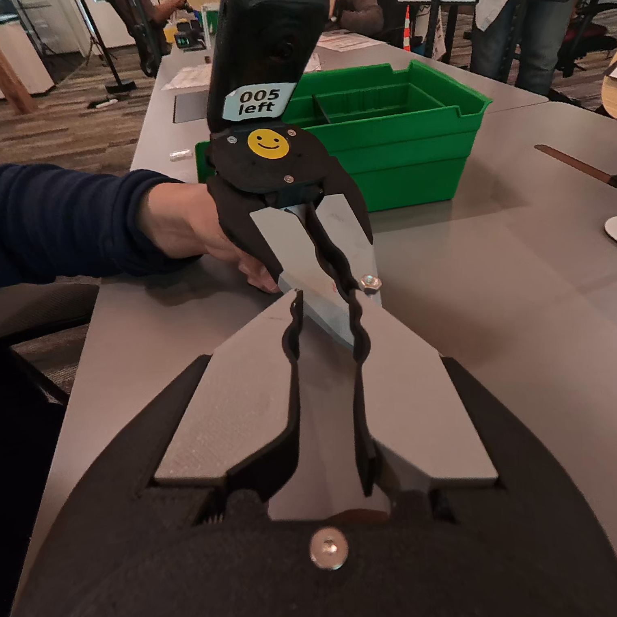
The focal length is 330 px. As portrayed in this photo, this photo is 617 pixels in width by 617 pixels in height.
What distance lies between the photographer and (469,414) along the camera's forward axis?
0.242ft

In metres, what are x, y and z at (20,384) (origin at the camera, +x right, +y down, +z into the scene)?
(-0.380, 0.102, 0.458)

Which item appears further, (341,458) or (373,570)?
(341,458)

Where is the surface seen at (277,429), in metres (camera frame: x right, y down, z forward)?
(-0.006, 0.027, 0.072)

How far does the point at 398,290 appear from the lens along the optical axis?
0.289m

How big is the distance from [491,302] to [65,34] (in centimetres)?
741.6

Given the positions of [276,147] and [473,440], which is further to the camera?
[276,147]

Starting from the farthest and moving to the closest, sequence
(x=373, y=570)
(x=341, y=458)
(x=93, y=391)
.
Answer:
(x=93, y=391), (x=341, y=458), (x=373, y=570)

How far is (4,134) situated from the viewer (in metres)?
3.563

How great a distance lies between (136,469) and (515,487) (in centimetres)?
7.4

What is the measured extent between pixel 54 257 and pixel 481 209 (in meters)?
0.436

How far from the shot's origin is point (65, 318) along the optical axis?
0.411 metres

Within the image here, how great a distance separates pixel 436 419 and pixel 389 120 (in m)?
0.309

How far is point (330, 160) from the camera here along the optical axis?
216 millimetres

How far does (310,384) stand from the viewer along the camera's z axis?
0.232 meters

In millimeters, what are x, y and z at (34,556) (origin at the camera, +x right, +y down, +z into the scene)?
(-145, 133, 178)

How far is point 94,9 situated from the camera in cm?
524.9

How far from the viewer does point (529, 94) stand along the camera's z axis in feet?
2.055

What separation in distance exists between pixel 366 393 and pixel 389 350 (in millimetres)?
20

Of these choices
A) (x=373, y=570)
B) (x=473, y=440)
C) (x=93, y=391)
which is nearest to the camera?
(x=373, y=570)

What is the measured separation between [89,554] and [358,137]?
340mm

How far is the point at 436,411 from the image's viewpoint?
0.075 m
